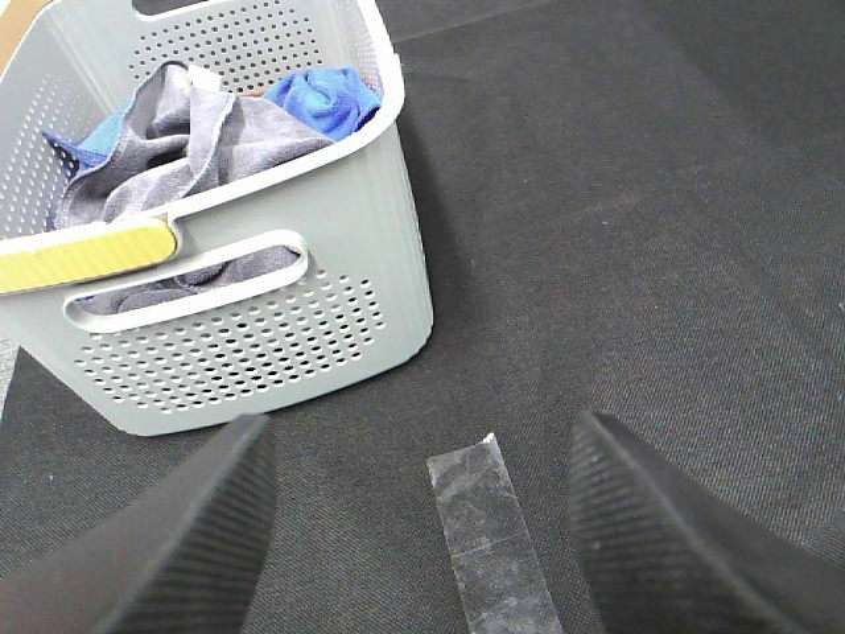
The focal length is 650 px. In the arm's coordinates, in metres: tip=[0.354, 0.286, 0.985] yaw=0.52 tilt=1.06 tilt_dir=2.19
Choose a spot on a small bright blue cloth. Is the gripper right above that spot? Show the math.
Small bright blue cloth: at (324, 99)
Where the gripper would land: below the picture
Offset right in the picture ≈ -0.102 m
Offset up in the picture ≈ 0.387 m
Picture right, in the arm's axes = (cos(yaw), sin(yaw)) = (cos(0.52), sin(0.52)) = (0.868, 0.497)
Picture up, in the arm's axes = (-sin(yaw), cos(yaw)) = (-0.497, 0.868)
Move = offset right · picture right + offset up · picture up = -0.102 · (0.868, 0.497) + 0.387 · (-0.497, 0.868) = (-0.281, 0.285) m
New position = tip + move = (0.354, 0.286) + (-0.281, 0.285) = (0.073, 0.571) m
Distance to move = √((-0.281)² + 0.285²) = 0.400 m
Lined up (within 0.02 m)? 0.400 ≥ 0.02, so no
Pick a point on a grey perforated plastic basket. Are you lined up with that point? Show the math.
Grey perforated plastic basket: at (266, 349)
Where the gripper would land: below the picture
Offset right in the picture ≈ -0.123 m
Offset up in the picture ≈ 0.168 m
Picture right, in the arm's axes = (cos(yaw), sin(yaw)) = (cos(0.52), sin(0.52)) = (0.868, 0.497)
Picture up, in the arm's axes = (-sin(yaw), cos(yaw)) = (-0.497, 0.868)
Move = offset right · picture right + offset up · picture up = -0.123 · (0.868, 0.497) + 0.168 · (-0.497, 0.868) = (-0.190, 0.085) m
New position = tip + move = (0.354, 0.286) + (-0.190, 0.085) = (0.164, 0.371) m
Distance to move = √((-0.190)² + 0.085²) = 0.208 m
Lined up (within 0.02 m)? 0.208 ≥ 0.02, so no
